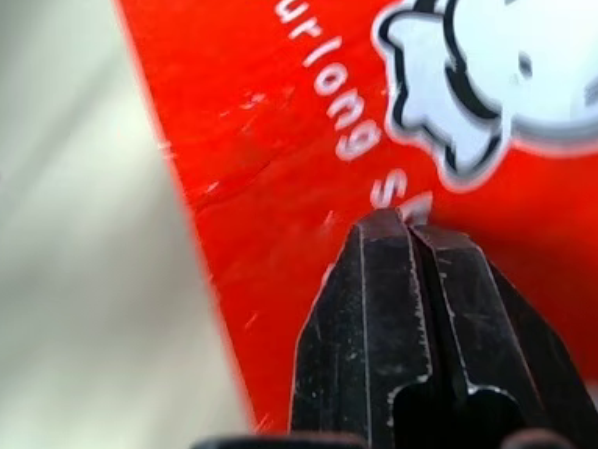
Determine whether the spot at (217, 258) is located at a distance greater than 200 mm from the camera. No.
What's the z-distance of the spot at (7, 136) from the camera? No need to be exact. Approximately 265 mm.
Could you estimate how far the spot at (519, 167) is from the camera? No need to be exact. Approximately 107 mm.
What is the distance between the camera and the spot at (292, 286)? No need to be exact. Approximately 125 mm.
Compute the depth of the spot at (409, 39) in camera coordinates. No need to be exact. Approximately 126 mm.
Can you tell how far the spot at (231, 214) is from the camera? No need to be exact. Approximately 137 mm.
